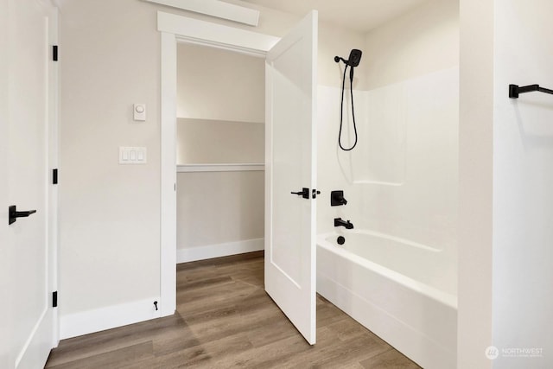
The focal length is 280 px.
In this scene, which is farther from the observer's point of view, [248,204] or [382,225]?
[248,204]

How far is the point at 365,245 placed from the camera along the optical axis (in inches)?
106

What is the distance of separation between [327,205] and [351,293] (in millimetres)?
851

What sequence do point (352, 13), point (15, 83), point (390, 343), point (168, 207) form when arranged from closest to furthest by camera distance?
point (15, 83) → point (390, 343) → point (168, 207) → point (352, 13)

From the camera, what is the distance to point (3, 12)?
36.5 inches

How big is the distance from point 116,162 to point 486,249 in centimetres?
205

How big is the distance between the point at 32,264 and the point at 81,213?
491 mm

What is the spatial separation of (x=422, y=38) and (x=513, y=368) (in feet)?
7.54

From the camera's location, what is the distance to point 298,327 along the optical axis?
72.1 inches

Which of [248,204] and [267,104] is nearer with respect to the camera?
[267,104]

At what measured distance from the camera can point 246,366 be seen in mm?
1535

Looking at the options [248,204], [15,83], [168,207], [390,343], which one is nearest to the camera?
[15,83]

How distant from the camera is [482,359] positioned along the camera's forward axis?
1004 mm

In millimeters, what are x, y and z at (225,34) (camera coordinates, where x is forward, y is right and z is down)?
(2143, -386, -1147)

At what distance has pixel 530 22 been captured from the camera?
108 centimetres

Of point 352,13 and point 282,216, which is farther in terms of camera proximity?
point 352,13

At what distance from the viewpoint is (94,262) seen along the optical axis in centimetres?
185

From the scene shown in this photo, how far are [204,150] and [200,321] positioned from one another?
2250 millimetres

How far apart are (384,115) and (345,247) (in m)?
1.30

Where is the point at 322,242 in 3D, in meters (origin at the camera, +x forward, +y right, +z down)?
(2.41, 0.40, 0.50)

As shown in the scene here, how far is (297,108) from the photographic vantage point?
1.83 metres

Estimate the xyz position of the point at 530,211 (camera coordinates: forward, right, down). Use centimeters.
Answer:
(110, 100, 11)

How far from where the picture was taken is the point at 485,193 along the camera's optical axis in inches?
39.0
